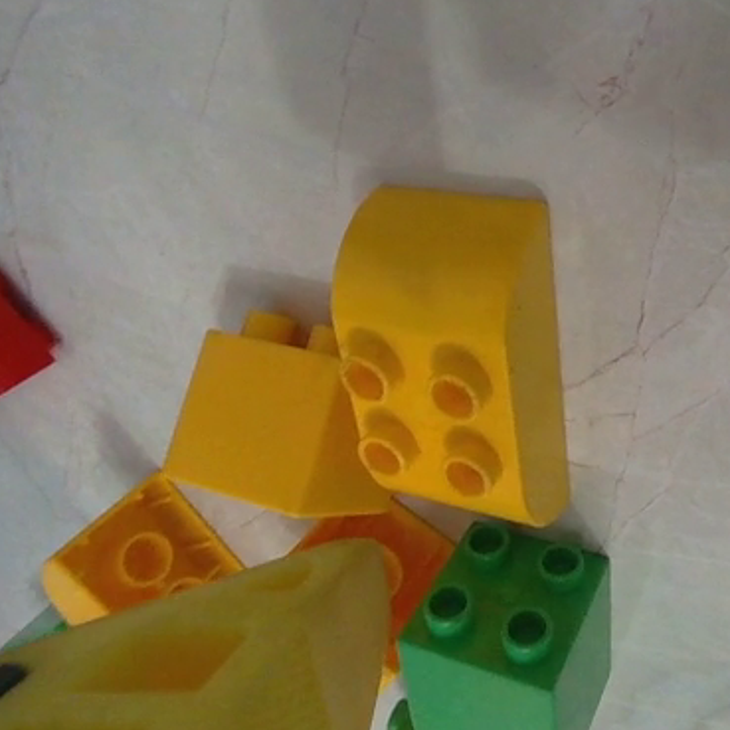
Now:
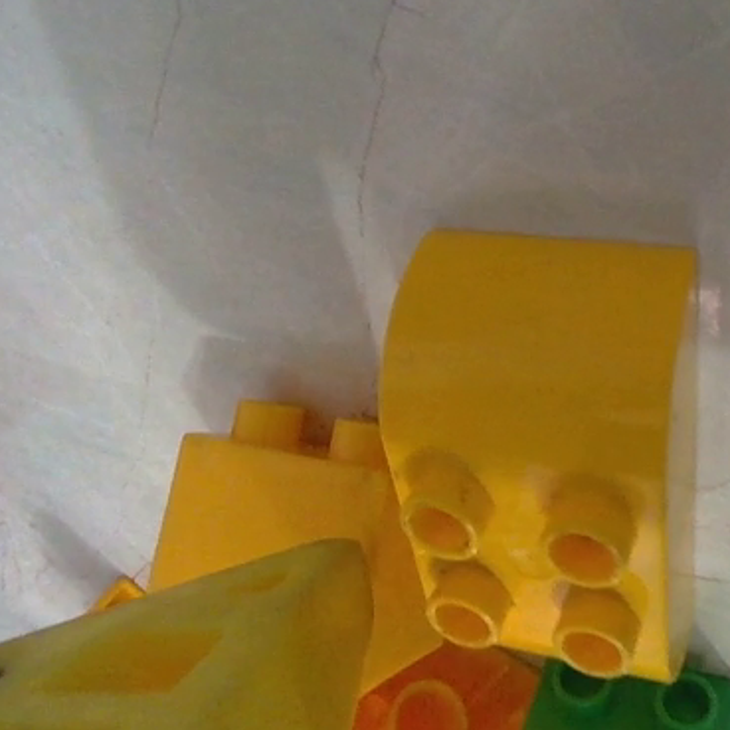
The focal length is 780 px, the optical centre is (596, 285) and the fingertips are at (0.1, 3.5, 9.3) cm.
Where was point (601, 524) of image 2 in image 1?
[467, 379]
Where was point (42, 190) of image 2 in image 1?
[125, 154]
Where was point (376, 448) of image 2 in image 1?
[332, 335]
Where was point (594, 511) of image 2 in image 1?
[461, 367]
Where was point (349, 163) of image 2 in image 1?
[327, 138]
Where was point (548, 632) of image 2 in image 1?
[438, 464]
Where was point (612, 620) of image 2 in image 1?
[478, 455]
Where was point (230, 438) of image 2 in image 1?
[238, 335]
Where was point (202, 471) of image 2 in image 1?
[215, 359]
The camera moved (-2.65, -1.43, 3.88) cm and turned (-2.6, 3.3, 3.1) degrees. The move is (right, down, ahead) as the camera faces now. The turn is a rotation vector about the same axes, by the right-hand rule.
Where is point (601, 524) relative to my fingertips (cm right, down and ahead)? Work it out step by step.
Same point in image 1: (467, 379)
Lens distortion: small
Without the rotation = (467, 379) rotated by (2.6, -3.3, -3.1) degrees = (425, 352)
Shift in x = 425 - 601 = -176 px
Pixels from centre = 425 - 596 = -171 px
Depth = (focal length × move right - pixels from centre × move ahead) / shift = (780 × (-2.65) - (-171) × 3.88) / (-176) = (-2067 - (-663.48)) / (-176) = -1403.52 / (-176) = 8.0 cm
Right of the camera = (x - centre x) × depth / focal length = (601 - 596) × 8.0 / 780 = 0.1 cm
Down from the camera = (y - centre y) × depth / focal length = (524 - 285) × 8.0 / 780 = 2.5 cm
Offset = (right, down, depth) - fingertips = (0.1, 2.5, 8.0) - (0.1, 3.5, 9.3) = (0.0, -1.0, -1.3) cm
Between the fingers? maybe
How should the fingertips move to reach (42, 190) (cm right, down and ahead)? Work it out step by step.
Same point in image 1: (125, 154)
Lens distortion: small
Without the rotation = (125, 154) rotated by (2.6, -3.3, -3.1) degrees = (49, 140)
Shift in y = 140 - 190 = -50 px
Pixels from centre = 140 - 285 = -145 px
Depth = (focal length × move down - pixels from centre × move ahead) / shift = (780 × (-1.43) - (-145) × 3.88) / (-50) = (-1115.4 - (-562.6)) / (-50) = -552.8 / (-50) = 11.1 cm
Right of the camera = (x - centre x) × depth / focal length = (42 - 596) × 11.1 / 780 = -7.9 cm
Down from the camera = (y - centre y) × depth / focal length = (190 - 285) × 11.1 / 780 = -1.4 cm
Offset = (right, down, depth) - fingertips = (-7.9, -1.4, 11.1) - (0.1, 3.5, 9.3) = (-8.0, -4.9, 1.8) cm
Between the fingers? no
